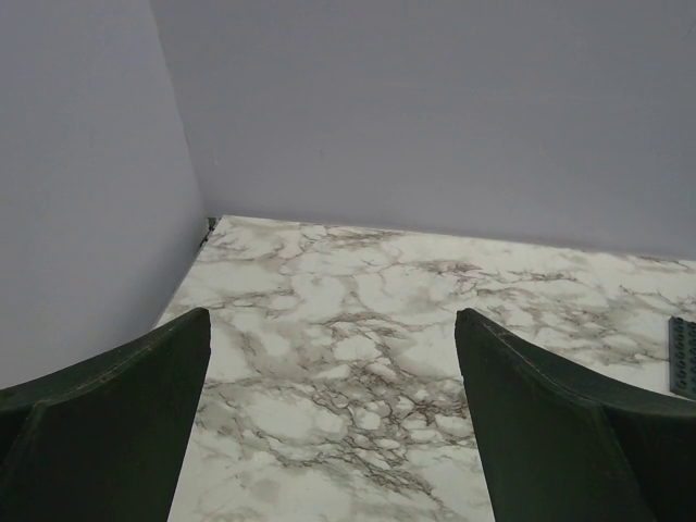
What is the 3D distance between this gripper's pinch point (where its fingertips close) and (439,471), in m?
0.345

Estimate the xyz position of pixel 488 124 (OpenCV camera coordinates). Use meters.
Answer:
(0.192, -0.197, 0.591)

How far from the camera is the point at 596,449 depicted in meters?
0.065

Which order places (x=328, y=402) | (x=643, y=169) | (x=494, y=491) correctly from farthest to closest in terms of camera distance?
(x=643, y=169), (x=328, y=402), (x=494, y=491)

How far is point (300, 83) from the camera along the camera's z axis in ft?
1.929

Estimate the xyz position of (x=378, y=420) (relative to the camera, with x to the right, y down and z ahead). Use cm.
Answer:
(3.1, 16.8, 46.3)

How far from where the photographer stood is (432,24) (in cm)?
51.9

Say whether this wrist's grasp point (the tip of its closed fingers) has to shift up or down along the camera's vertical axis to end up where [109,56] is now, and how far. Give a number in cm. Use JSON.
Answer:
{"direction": "up", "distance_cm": 25.5}

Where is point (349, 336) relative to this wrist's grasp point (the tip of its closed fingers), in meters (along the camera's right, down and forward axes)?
(0.005, 0.072, 0.400)

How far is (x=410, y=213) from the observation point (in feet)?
2.306

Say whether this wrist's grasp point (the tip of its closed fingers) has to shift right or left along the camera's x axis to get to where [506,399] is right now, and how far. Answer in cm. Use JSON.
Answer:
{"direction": "right", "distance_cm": 4.4}

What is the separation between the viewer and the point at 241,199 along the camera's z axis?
0.730 meters

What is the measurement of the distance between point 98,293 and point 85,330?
0.143 feet

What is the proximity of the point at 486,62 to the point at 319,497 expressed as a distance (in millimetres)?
538

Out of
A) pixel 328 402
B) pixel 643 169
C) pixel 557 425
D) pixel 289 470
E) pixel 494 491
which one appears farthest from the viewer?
pixel 643 169

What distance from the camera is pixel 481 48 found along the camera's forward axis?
1.735 feet

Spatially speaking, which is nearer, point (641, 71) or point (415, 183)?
point (641, 71)

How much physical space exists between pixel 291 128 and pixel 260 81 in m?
0.079

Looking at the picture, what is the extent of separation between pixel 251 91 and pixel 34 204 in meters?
0.326

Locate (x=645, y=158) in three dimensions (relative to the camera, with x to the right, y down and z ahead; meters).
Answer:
(0.412, -0.151, 0.589)

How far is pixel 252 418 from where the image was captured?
1.519ft

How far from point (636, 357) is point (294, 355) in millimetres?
431

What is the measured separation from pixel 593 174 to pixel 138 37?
2.107 feet

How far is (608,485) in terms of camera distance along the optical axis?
6.4 cm

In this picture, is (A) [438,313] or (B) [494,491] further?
(A) [438,313]

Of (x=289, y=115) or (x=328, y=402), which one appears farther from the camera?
(x=289, y=115)

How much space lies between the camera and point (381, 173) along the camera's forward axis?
66.3 centimetres
